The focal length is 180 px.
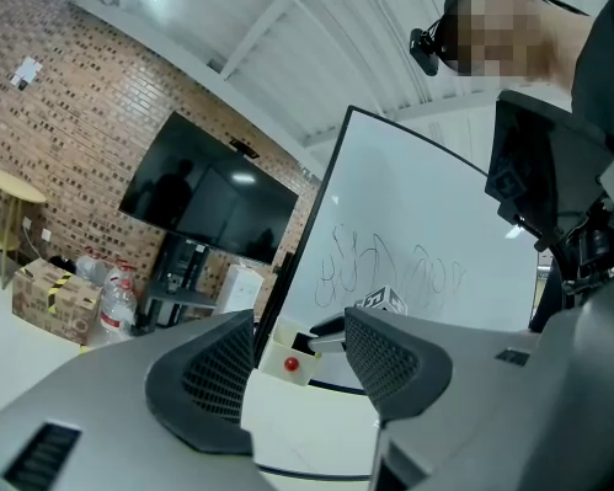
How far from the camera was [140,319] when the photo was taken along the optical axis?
1.146 meters

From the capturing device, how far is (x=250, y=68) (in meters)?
1.512

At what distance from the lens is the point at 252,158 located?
1428mm

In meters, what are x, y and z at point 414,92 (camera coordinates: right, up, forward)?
(1.068, 1.433, 1.288)

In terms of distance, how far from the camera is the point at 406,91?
130.5 cm

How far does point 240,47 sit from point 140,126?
1.232 metres

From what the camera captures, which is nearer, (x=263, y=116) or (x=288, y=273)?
(x=288, y=273)

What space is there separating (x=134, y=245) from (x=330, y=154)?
108.90 inches

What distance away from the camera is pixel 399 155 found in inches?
21.71

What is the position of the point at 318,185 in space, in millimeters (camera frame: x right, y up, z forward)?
(186, 986, 2925)

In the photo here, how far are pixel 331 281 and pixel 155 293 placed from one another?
1.079 m

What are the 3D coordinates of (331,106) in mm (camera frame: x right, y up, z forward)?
(312, 1653, 1835)

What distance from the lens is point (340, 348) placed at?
33.9 centimetres

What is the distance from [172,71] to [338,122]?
2.068 metres

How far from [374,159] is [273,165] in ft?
6.560

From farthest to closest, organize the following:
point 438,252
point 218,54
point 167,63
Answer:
point 218,54
point 167,63
point 438,252

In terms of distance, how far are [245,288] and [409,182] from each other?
5.859 ft

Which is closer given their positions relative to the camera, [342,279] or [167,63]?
[342,279]

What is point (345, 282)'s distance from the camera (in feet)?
1.636

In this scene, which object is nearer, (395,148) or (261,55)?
(395,148)

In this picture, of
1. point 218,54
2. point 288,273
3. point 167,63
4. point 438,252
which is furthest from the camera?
point 218,54

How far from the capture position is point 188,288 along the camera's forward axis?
134.2 centimetres

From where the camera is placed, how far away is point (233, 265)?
1.942 metres
